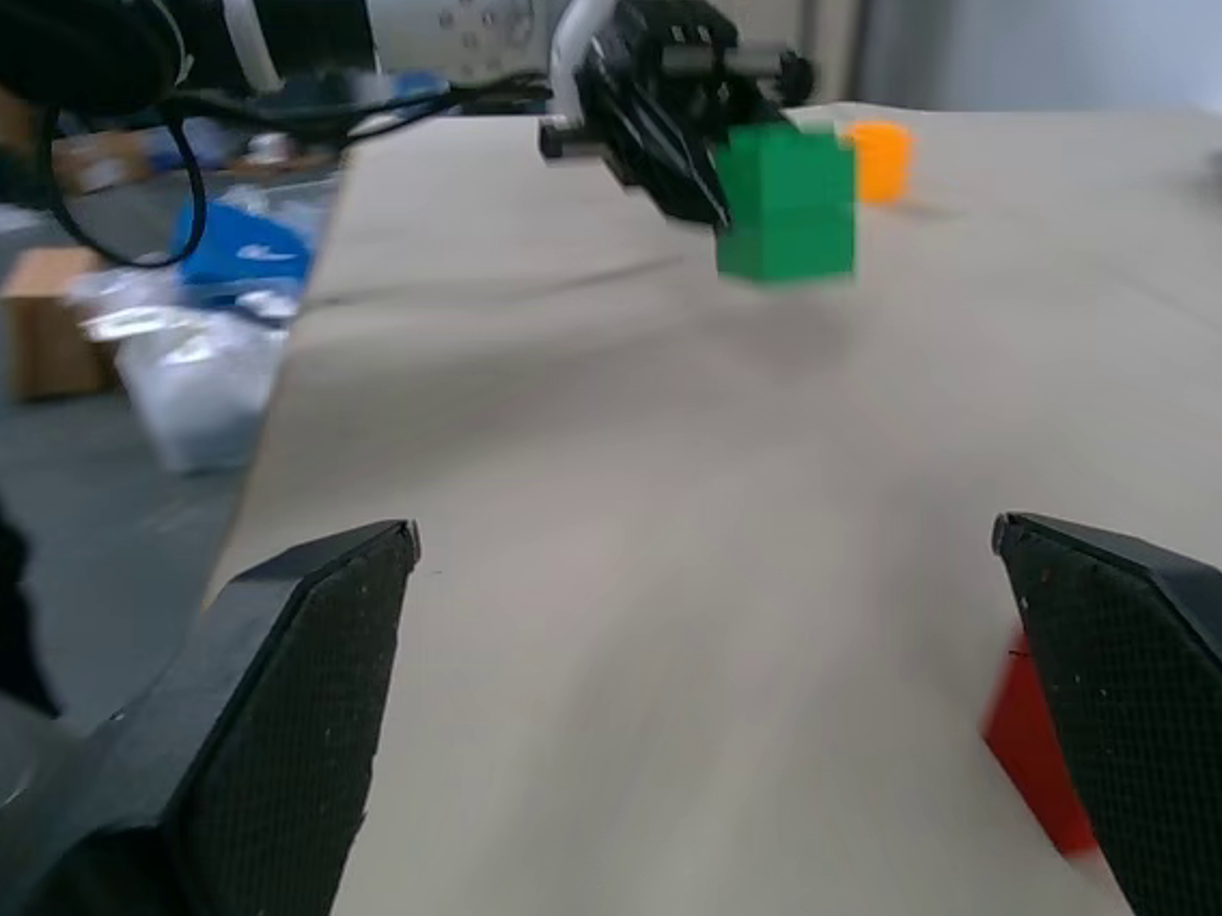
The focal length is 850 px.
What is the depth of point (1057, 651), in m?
0.09
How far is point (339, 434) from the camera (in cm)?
29.1
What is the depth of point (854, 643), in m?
0.22
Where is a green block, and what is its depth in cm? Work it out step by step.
Position in the image: (804, 246)
Edge pixels: (718, 258), (855, 239)
Size in pixels = sqrt((855 - 718)^2 + (258 - 239)^2) = 138 px
True size: about 4.8 cm
Depth = focal length * true size / size in pixels = 850 * 4.8 / 138 = 29.6 cm
